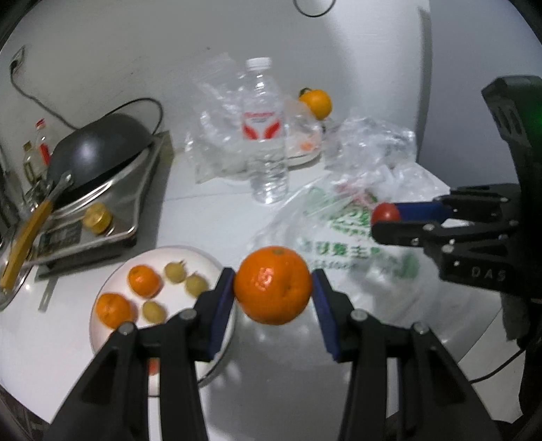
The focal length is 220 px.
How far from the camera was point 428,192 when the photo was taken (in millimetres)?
293

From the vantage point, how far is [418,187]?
0.305m

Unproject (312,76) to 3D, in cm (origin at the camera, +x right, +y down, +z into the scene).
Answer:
(12.9, -44.9, 55.3)

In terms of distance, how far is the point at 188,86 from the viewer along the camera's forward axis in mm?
488

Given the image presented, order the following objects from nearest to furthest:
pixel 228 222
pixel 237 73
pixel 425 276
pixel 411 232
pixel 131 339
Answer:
pixel 131 339 → pixel 411 232 → pixel 425 276 → pixel 228 222 → pixel 237 73

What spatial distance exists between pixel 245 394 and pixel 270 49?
2.382 feet

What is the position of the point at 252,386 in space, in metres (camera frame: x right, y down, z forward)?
(-0.017, 0.147, 0.148)

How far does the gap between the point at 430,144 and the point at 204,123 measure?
2.164 ft

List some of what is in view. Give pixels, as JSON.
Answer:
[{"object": "white plate", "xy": [100, 334]}]

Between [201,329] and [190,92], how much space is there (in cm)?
62.6

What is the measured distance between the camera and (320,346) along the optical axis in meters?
0.172

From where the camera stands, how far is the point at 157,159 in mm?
483

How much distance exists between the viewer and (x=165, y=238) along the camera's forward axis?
12.00 inches

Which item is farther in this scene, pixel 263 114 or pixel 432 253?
pixel 263 114

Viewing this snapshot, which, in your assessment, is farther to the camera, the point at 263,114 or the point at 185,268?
the point at 263,114

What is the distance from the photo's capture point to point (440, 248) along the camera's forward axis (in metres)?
0.087

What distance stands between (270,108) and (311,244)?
0.190 meters

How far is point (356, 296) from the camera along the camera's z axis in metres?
0.212
